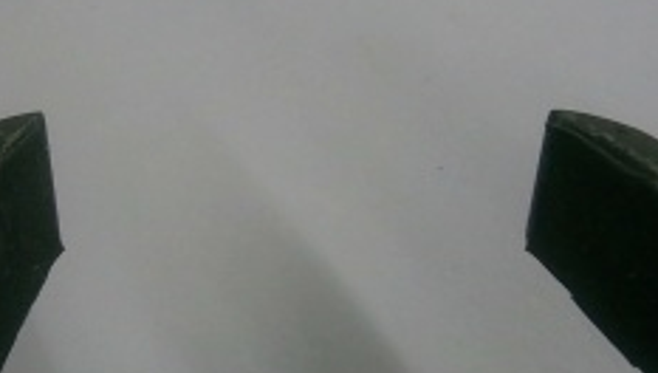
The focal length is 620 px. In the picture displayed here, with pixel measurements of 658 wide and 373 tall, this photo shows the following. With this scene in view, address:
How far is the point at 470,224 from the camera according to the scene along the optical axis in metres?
0.169

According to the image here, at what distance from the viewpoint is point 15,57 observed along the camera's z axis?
0.187 meters

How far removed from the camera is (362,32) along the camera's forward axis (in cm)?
20.2

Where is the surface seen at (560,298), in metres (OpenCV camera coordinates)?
(0.056, 0.027, 0.159)

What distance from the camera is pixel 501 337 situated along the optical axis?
0.153 metres

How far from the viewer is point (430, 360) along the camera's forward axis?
0.489 ft

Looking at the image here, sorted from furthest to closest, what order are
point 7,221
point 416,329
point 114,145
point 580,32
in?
point 580,32
point 114,145
point 416,329
point 7,221

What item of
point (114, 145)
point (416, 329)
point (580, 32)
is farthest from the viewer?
point (580, 32)

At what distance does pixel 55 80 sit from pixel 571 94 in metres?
0.159

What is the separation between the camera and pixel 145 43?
7.61 inches

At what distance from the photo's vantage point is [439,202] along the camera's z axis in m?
0.171

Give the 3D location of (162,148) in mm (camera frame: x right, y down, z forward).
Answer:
(-48, -11, 173)

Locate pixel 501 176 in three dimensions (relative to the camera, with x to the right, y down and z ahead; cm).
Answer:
(4.7, -0.3, 17.7)

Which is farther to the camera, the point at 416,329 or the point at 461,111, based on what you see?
the point at 461,111

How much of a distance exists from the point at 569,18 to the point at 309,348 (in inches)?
5.53

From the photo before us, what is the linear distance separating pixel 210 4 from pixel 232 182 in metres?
0.071

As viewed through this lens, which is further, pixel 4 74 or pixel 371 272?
pixel 4 74

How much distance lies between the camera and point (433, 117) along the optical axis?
18.6 cm

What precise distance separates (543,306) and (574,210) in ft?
0.229

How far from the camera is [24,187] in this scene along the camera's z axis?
3.31 inches

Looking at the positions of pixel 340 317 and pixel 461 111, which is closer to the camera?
pixel 340 317

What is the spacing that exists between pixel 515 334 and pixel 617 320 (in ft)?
0.215

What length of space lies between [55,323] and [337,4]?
134 mm
